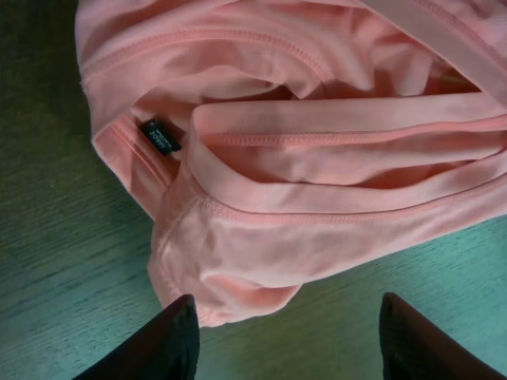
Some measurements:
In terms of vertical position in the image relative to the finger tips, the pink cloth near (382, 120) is further up.
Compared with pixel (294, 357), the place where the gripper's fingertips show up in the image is higher.
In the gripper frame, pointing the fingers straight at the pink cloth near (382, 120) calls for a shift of 0.044m right and 0.030m up.
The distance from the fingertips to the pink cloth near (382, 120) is 0.107m.
